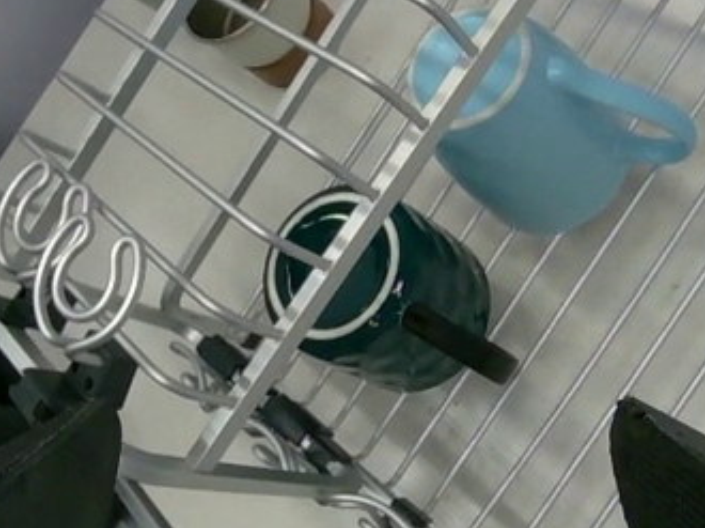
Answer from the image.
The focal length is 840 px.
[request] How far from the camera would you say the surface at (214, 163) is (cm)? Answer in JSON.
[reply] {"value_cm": 62.0}
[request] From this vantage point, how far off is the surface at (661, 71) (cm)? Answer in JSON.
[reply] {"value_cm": 46.4}
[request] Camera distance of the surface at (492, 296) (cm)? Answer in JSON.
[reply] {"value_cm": 47.9}
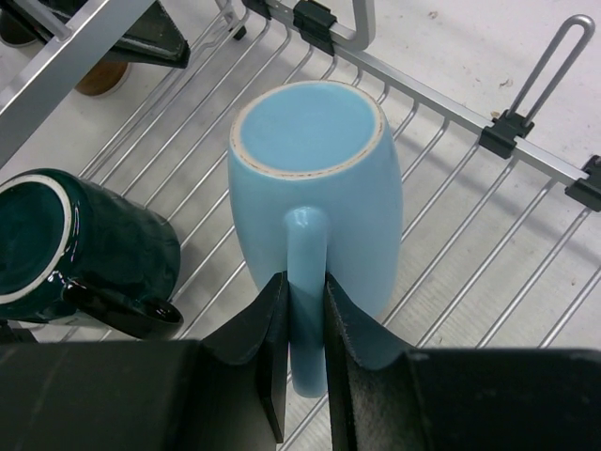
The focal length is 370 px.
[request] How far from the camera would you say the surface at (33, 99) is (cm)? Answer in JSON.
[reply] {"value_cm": 10.3}
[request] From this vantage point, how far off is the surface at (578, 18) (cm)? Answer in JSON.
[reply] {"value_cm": 16.0}
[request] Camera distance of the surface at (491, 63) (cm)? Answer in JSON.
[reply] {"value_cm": 29.1}
